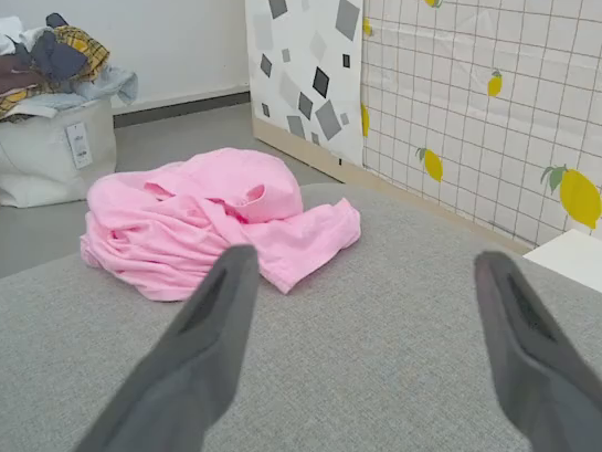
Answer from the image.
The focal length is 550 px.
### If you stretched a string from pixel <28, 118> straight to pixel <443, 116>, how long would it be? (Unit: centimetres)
It's about 93.5 cm.

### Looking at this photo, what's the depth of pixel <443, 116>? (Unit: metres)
Somewhere near 1.087 m.

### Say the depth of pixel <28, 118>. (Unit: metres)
That's 1.294 m.

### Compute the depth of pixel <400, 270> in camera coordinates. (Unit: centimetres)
42.9 cm.

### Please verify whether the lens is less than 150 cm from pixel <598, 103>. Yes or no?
Yes.

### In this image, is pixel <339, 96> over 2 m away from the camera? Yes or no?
No.

